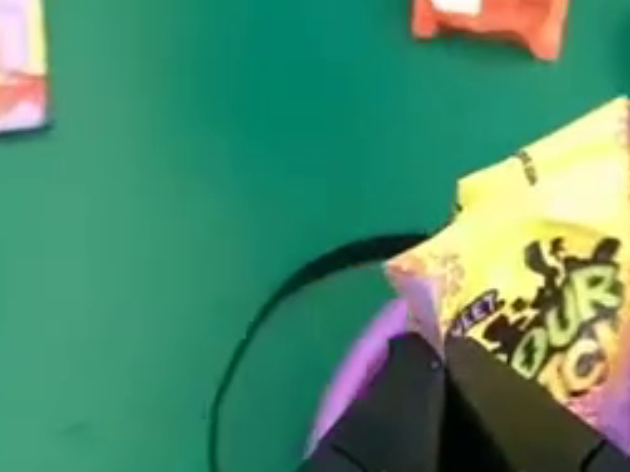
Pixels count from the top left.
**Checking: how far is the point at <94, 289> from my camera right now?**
35.7 centimeters.

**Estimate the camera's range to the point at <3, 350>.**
34.4 centimeters.

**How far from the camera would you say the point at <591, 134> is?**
11.4 centimeters.

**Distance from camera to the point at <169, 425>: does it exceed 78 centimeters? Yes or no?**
No.

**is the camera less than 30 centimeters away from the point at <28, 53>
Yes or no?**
No.

